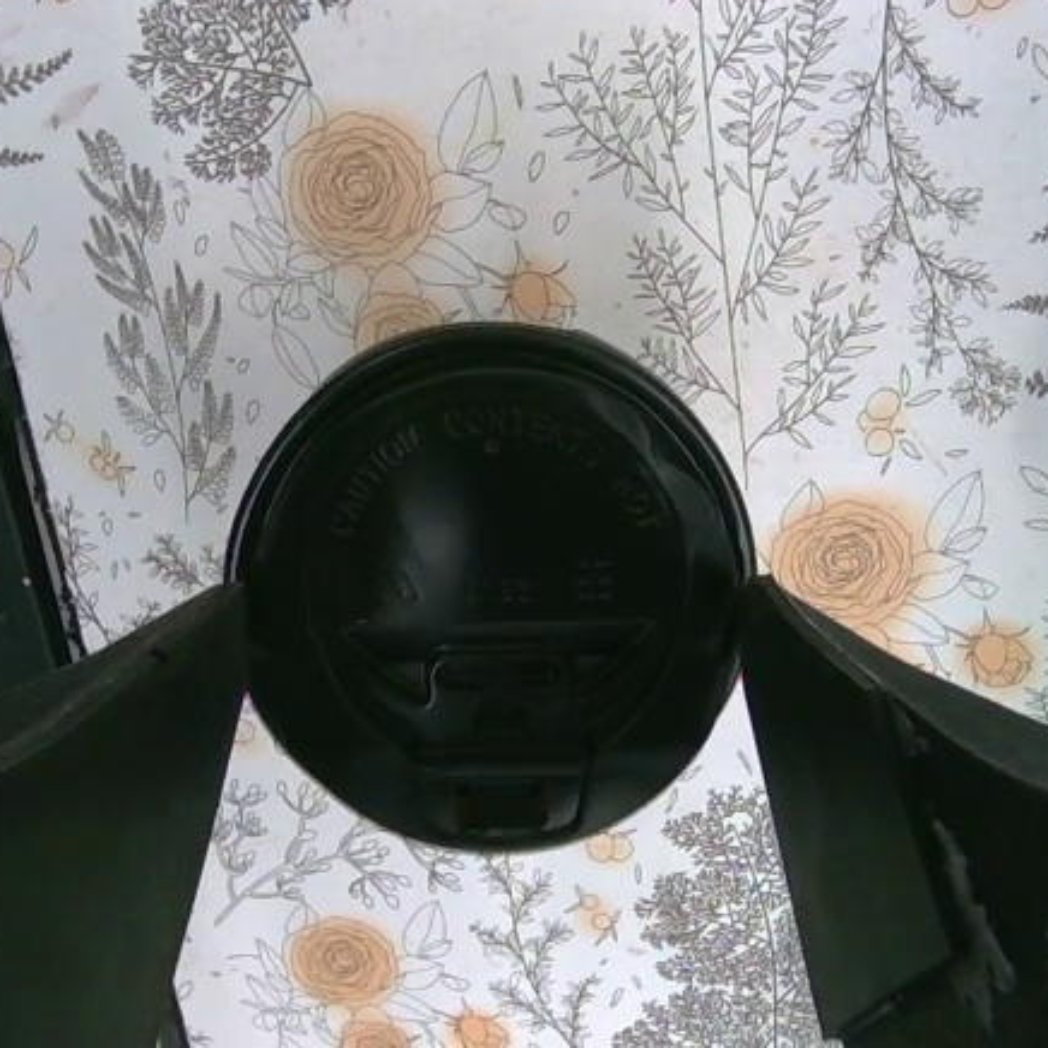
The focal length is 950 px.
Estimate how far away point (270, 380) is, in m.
0.268
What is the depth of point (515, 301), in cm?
25.7
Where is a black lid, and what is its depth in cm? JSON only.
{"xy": [491, 580], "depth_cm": 15.2}
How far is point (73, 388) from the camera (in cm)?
27.3
